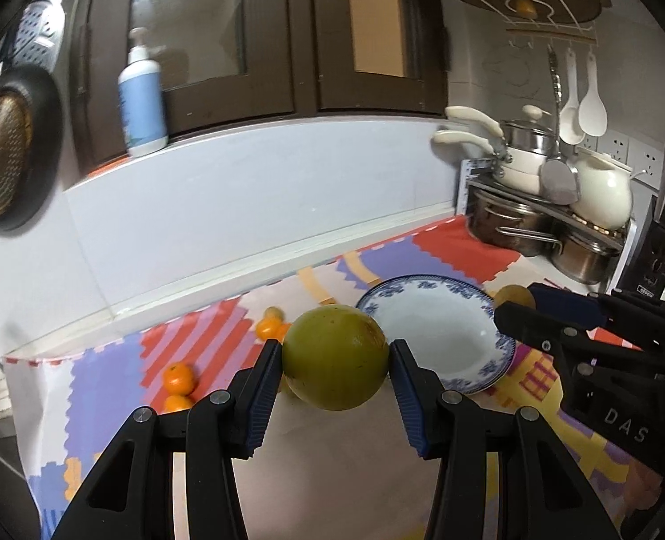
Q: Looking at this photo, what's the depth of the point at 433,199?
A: 55.6 cm
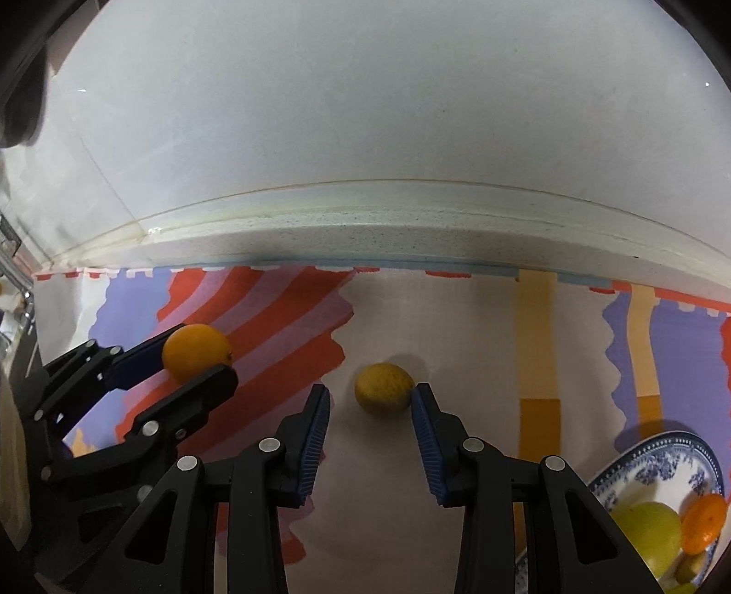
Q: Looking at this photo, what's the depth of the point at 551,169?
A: 10.8 cm
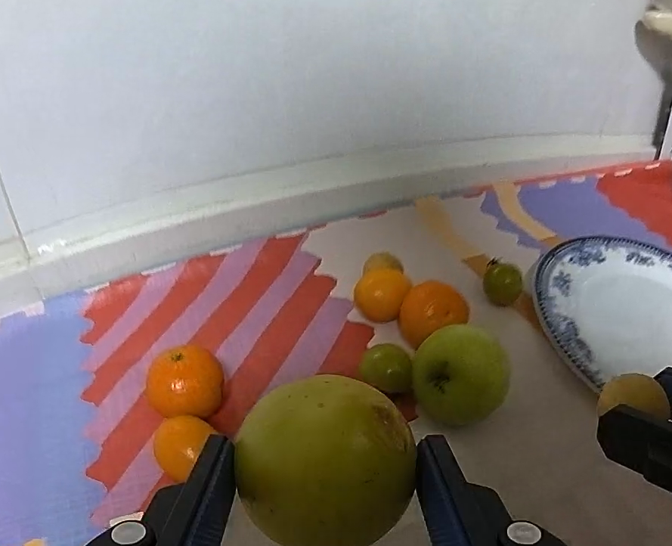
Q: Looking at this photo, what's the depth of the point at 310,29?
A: 29.5 cm
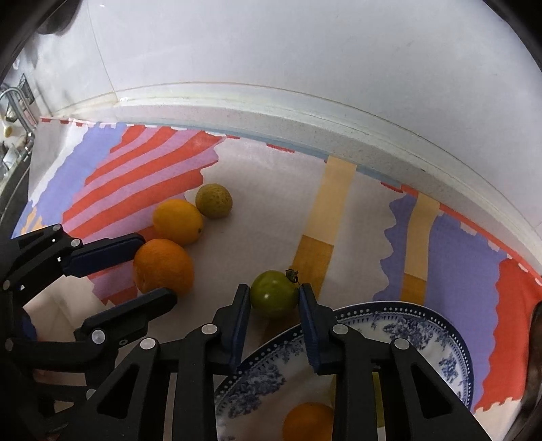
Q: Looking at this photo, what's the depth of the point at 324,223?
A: 15.5 cm
